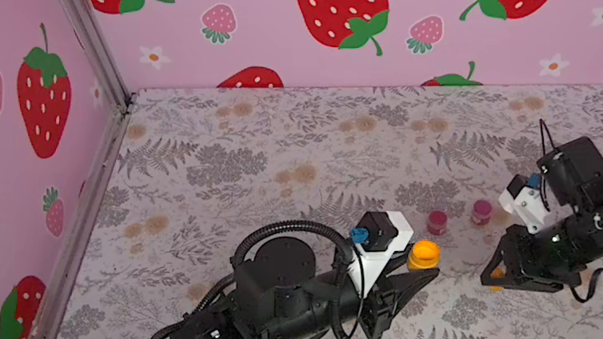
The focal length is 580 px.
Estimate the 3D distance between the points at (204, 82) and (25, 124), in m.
0.381
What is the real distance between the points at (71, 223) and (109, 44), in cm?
35.8
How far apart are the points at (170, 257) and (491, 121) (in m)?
0.671
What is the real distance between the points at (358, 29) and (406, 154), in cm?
26.4
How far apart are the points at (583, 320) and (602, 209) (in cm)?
42.8
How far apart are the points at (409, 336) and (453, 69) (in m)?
0.572
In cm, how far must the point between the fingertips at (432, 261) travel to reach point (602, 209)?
19.7
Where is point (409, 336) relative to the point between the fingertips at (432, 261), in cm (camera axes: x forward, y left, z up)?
24.2, 1.0, -16.3
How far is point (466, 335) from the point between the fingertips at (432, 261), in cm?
29.5
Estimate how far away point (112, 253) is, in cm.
100.4
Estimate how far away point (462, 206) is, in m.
1.062
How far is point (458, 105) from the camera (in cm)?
122.7
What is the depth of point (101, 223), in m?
1.042
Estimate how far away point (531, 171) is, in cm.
111.2
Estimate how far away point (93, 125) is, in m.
1.219
